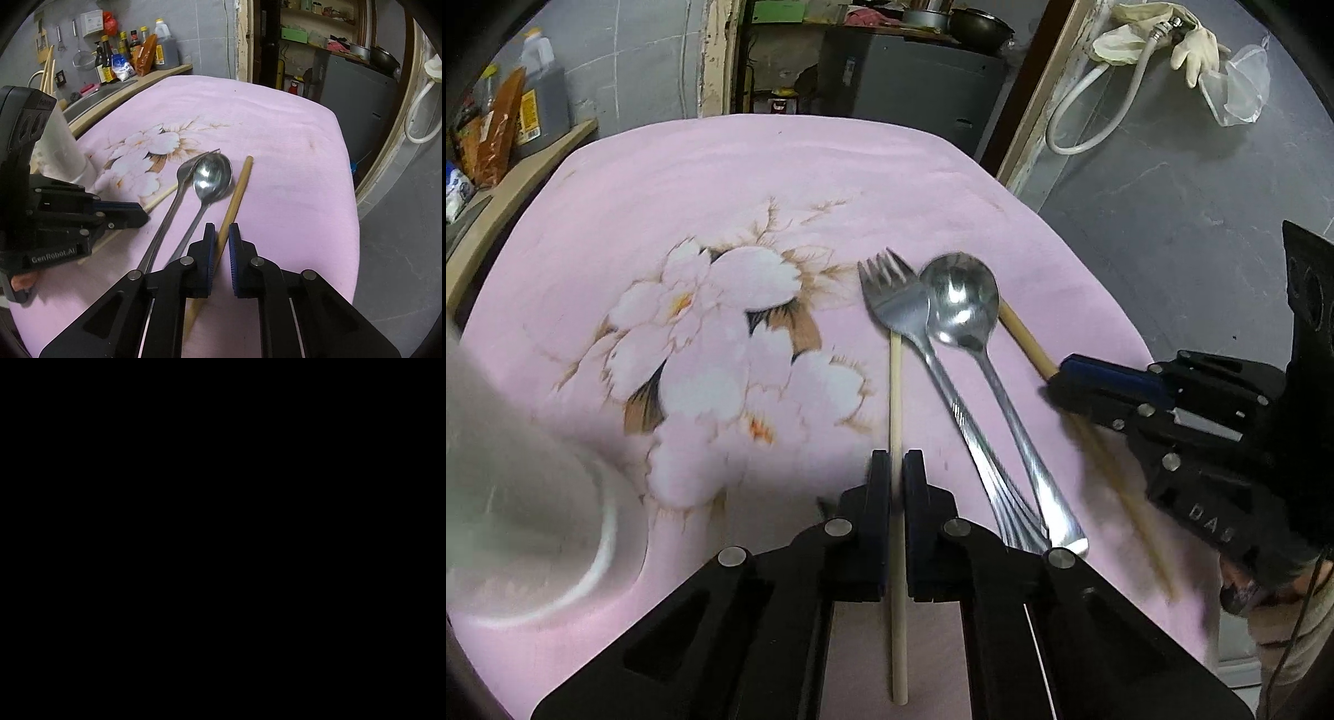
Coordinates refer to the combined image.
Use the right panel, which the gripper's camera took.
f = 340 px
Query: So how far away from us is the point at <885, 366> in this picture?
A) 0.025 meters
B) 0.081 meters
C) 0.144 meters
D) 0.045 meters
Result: C
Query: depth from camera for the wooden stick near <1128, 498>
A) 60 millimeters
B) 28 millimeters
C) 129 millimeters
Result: C
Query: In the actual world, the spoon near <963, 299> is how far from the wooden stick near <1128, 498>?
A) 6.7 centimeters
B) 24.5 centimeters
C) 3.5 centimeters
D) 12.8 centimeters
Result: D
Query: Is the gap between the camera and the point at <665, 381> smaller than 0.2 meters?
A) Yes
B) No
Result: A
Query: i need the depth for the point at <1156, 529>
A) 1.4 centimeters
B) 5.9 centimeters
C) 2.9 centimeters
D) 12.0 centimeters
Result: D
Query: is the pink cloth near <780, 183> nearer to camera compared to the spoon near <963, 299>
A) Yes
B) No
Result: B
